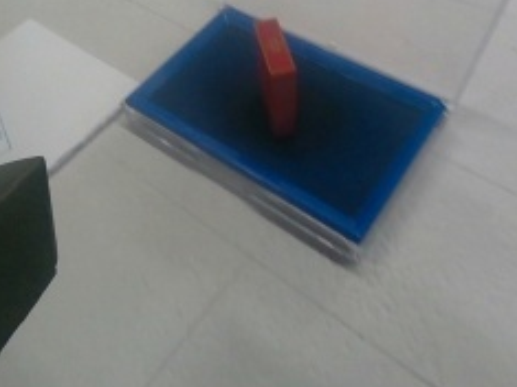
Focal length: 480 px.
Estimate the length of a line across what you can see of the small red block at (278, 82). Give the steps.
Actual span ≈ 5.0 cm
Opposite edges: (269, 19), (286, 134)
Span in pixels = √((286 - 269)² + (134 - 19)²) = 116 px
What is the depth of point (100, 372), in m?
0.179
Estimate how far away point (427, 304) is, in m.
0.184
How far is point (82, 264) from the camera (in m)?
0.205
